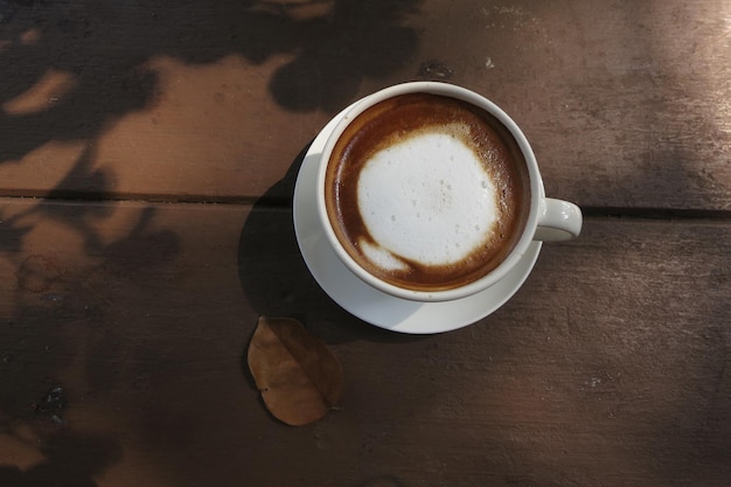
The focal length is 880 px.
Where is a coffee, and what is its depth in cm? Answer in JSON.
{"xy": [427, 192], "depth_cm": 40.1}
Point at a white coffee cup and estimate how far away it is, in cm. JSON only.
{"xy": [535, 199], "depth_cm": 39.2}
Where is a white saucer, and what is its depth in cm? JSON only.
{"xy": [375, 298], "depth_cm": 42.1}
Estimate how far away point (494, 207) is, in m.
0.406
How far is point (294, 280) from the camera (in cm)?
44.5
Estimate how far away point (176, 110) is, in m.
0.458
